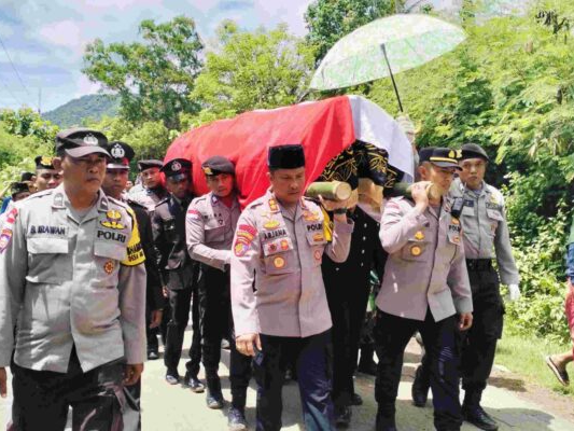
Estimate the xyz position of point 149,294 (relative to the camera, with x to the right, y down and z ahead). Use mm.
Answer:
(-912, 524, 3677)

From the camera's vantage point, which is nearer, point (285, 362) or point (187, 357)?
point (285, 362)

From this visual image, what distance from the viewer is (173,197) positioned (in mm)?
4993

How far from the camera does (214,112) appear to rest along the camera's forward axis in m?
20.5

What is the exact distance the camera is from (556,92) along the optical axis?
22.5 ft

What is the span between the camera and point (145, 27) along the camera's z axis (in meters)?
33.3

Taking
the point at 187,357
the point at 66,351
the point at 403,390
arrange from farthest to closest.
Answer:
1. the point at 187,357
2. the point at 403,390
3. the point at 66,351

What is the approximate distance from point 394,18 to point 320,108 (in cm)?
138

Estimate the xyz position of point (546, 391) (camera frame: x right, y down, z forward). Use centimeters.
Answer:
(228, 155, 490)

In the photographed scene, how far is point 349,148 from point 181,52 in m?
32.2

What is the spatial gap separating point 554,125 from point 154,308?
18.3ft

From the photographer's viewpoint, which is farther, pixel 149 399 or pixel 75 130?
pixel 149 399

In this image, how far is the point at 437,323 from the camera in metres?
3.52

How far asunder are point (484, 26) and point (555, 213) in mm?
3988

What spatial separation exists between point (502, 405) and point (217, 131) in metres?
3.34

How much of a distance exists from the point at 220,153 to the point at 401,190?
5.33ft

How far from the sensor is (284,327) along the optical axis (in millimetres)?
2984

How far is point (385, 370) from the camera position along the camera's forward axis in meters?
3.59

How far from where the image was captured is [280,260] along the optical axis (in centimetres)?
300

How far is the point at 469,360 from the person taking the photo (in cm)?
404

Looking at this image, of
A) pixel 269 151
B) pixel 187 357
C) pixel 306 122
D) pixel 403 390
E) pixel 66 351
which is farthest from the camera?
pixel 187 357

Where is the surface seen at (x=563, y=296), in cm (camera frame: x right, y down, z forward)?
(343, 101, 689)
